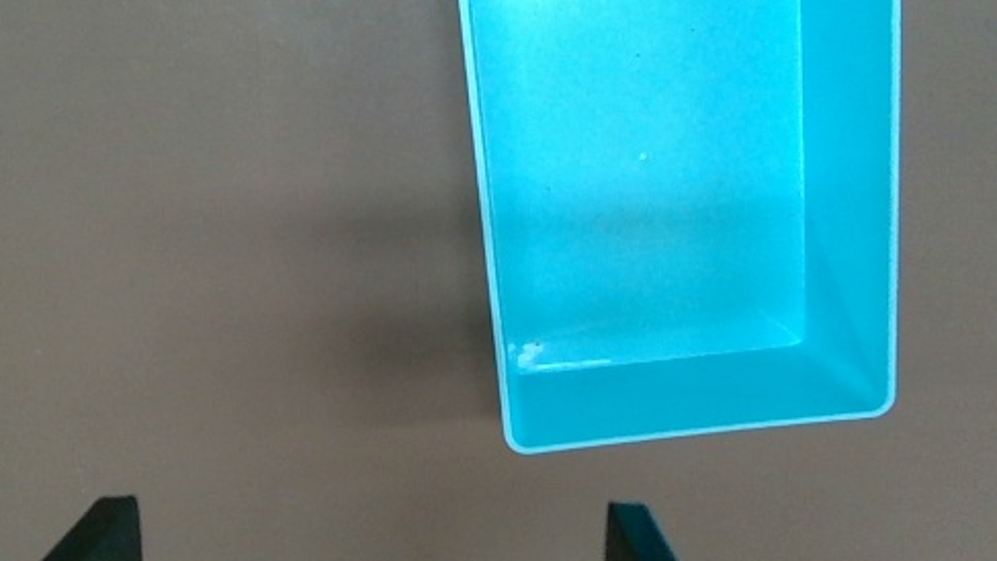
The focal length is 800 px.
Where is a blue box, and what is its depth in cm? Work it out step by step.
Location: (684, 48)
Endpoints: (480, 180), (897, 136)
Span in pixels = sqrt((897 - 480)**2 + (180 - 136)**2) = 419 px
True span ~ 25.5 cm
Distance = focal length * true span / span in pixels = 800 * 25.5 / 419 = 48.7 cm
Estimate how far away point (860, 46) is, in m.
0.464
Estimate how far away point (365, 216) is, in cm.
56.0
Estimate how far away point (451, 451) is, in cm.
59.7
